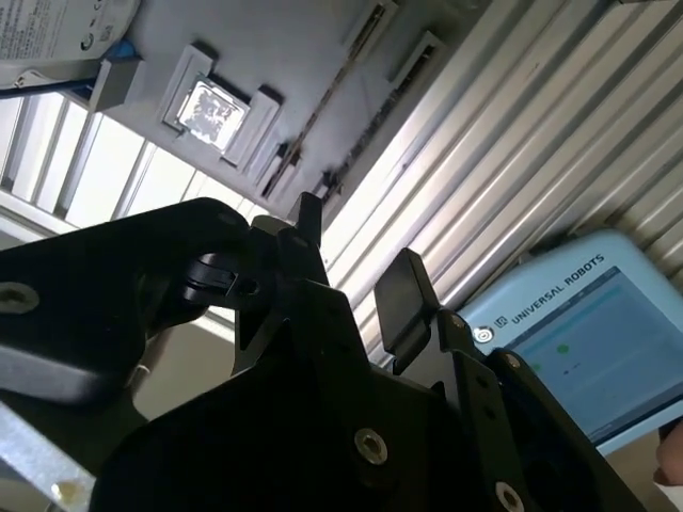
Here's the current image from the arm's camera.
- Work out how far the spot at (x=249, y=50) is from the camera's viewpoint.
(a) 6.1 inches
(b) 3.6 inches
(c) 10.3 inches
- (c) 10.3 inches
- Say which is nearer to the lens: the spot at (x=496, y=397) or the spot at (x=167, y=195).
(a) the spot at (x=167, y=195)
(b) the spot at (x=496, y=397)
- (b) the spot at (x=496, y=397)
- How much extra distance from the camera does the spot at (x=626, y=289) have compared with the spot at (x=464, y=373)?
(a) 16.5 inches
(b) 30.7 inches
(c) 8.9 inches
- (c) 8.9 inches
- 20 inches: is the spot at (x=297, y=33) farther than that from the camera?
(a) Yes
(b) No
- (b) No
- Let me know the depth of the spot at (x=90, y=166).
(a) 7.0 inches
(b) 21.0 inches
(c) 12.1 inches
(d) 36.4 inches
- (c) 12.1 inches
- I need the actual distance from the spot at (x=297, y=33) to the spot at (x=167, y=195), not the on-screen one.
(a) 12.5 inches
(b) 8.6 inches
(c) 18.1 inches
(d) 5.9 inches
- (d) 5.9 inches
